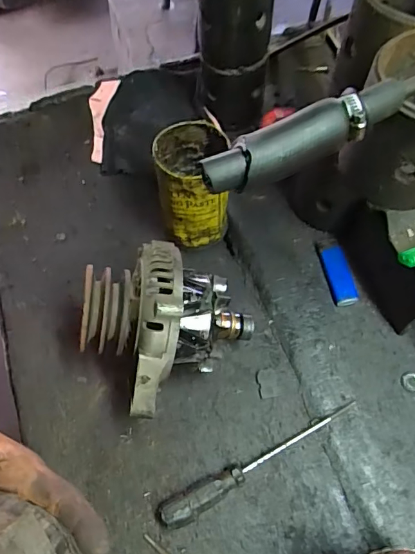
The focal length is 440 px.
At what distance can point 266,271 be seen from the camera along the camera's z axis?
51.8 cm

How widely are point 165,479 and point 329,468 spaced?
0.156m

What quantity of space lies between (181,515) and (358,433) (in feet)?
0.613

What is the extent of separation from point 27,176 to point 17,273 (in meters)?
0.148

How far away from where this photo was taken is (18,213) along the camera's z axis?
0.574 metres

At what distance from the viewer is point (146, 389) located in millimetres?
361

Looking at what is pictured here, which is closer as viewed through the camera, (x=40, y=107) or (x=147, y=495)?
(x=147, y=495)

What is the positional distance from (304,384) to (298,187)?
0.261 meters

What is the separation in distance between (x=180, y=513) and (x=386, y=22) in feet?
1.331

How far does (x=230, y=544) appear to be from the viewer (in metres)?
0.365

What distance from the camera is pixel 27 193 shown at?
23.32 inches

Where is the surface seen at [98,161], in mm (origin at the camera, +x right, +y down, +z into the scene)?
(-144, -147, 616)

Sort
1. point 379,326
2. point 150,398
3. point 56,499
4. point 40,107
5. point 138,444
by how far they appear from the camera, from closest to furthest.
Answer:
point 56,499, point 150,398, point 138,444, point 379,326, point 40,107

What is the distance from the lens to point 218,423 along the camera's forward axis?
42.4cm

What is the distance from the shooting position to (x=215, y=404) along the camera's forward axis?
434mm

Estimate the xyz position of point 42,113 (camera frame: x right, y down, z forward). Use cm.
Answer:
(-22.8, -21.7, 64.9)

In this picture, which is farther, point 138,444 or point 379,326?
point 379,326

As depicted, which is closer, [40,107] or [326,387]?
[326,387]

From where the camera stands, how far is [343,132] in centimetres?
28.1

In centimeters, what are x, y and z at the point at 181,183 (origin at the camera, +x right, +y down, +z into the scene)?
(-2.6, -8.6, 44.8)

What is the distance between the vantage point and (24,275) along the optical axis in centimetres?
52.3

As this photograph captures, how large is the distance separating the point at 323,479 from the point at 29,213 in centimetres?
46.5

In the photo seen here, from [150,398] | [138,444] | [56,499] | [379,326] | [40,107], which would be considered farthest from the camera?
[40,107]
